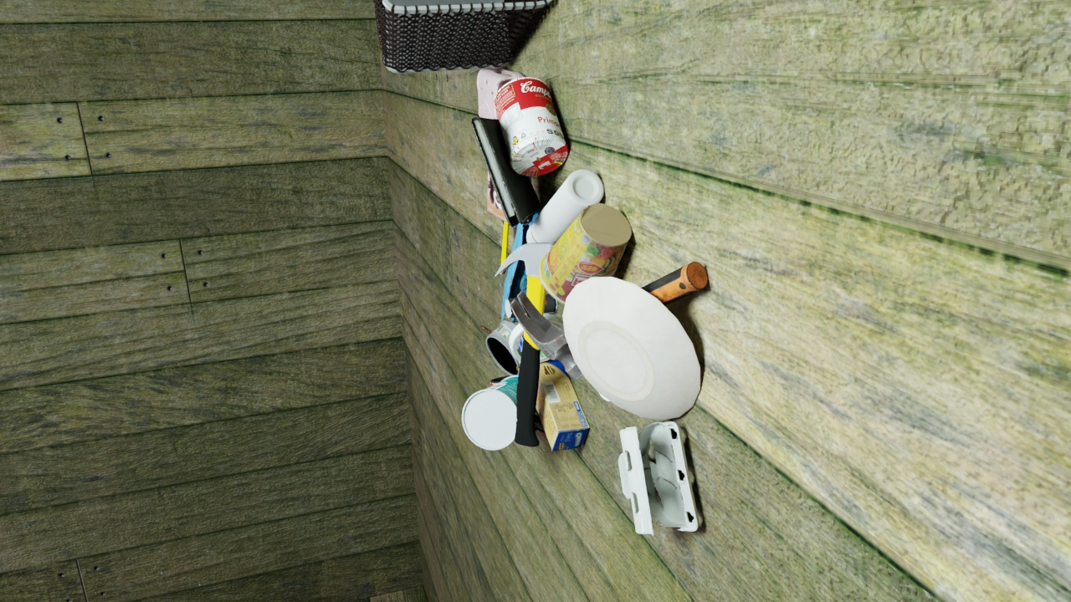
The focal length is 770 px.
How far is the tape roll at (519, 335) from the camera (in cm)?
121.3
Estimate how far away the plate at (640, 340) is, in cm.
86.8
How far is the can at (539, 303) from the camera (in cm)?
124.8
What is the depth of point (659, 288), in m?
0.89
